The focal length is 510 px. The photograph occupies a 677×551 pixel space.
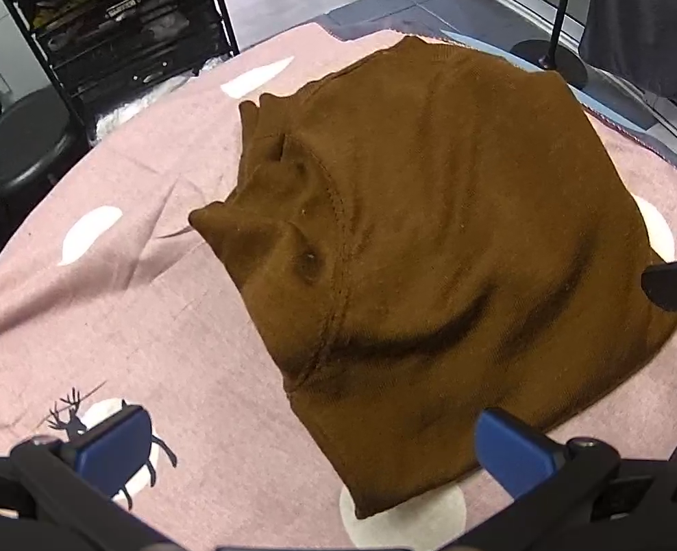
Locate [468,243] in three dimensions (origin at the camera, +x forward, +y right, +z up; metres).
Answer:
(0.245, 0.064, 0.016)

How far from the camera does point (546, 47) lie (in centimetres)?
135.5

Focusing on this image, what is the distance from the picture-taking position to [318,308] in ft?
0.721

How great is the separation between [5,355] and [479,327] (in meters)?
0.360

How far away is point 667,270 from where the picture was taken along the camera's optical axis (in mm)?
142

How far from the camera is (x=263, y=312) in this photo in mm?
223

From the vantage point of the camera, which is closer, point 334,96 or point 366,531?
point 366,531

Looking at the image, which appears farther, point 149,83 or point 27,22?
point 149,83

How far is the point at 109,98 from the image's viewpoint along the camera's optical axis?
2.825 ft

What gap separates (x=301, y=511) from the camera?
0.259 meters

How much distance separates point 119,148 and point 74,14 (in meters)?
0.513

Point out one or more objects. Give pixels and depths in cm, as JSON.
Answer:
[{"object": "black drawer rack", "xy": [121, 5], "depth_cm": 73.0}, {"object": "round black stool", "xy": [22, 156], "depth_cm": 86.6}, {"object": "brown sweater", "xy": [443, 259], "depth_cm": 24.5}]

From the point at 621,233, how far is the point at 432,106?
0.436 feet

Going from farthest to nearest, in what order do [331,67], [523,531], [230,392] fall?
1. [331,67]
2. [230,392]
3. [523,531]

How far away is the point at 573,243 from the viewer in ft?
0.754

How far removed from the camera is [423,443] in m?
0.222

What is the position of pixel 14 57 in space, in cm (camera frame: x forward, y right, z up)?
(105.3, -84.0, 58.5)

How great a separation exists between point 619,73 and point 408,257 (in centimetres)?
127.6
